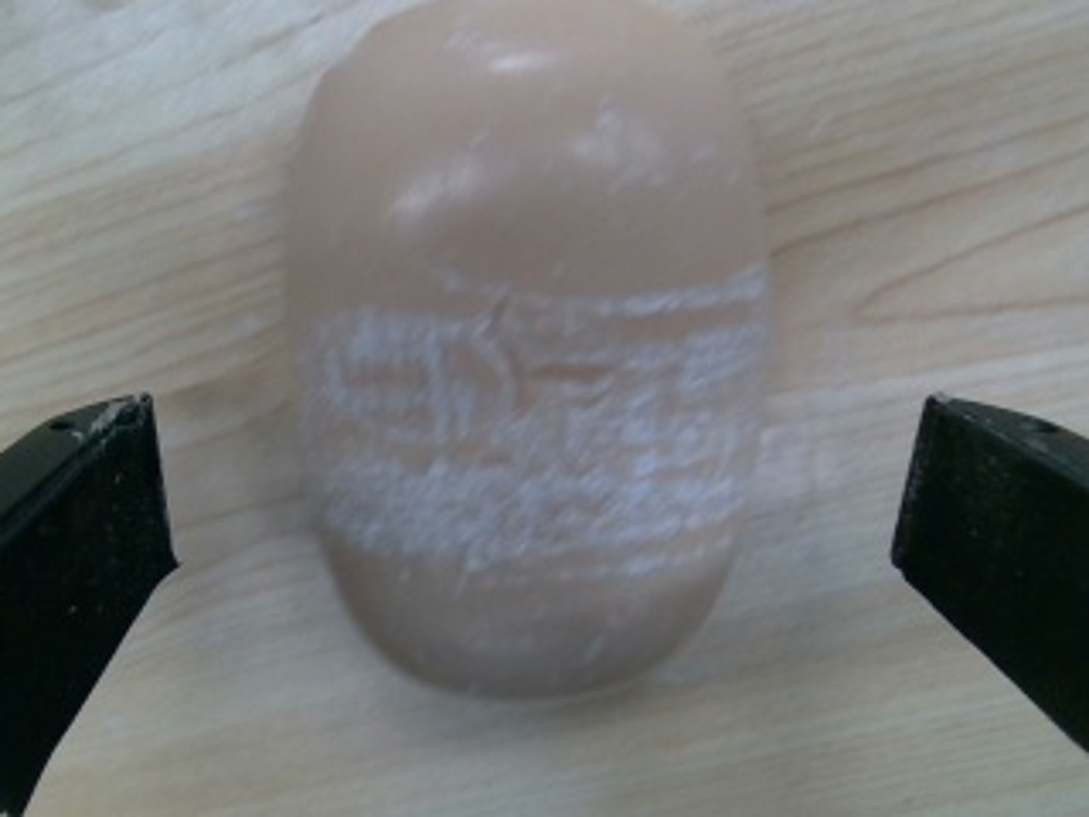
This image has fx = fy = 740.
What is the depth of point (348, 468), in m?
0.079
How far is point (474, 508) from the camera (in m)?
0.078
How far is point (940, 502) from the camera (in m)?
0.083
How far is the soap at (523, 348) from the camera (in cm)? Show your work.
Physical size ≈ 5.0 cm
Edge pixels: (294, 348), (767, 348)
Size in pixels = 767 − 294 = 473 px
Distance = focal length × physical size / size in pixels = 740 × 5.0 / 473 = 7.8 cm
